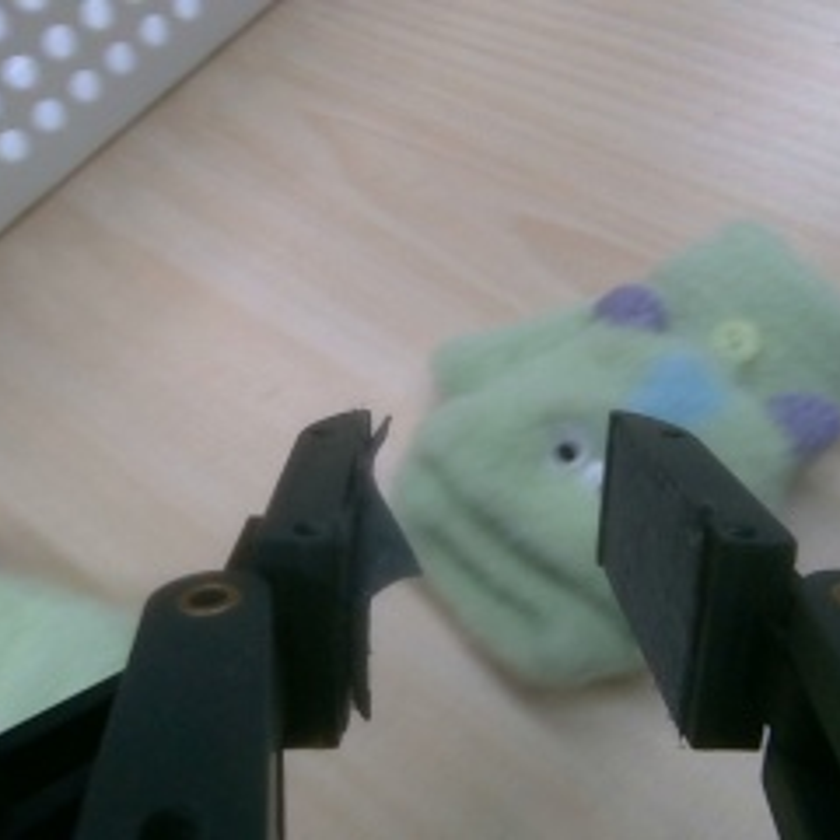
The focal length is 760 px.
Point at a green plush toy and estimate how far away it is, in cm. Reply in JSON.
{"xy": [726, 348], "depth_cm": 17.0}
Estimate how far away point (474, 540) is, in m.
0.159
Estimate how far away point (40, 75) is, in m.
0.222
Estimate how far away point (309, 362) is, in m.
0.204
